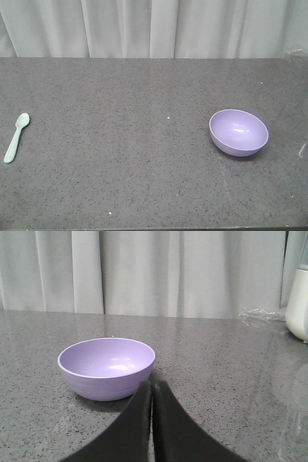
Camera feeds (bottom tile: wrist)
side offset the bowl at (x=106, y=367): 7.3 centimeters to the left
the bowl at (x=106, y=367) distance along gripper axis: 24.0 centimeters
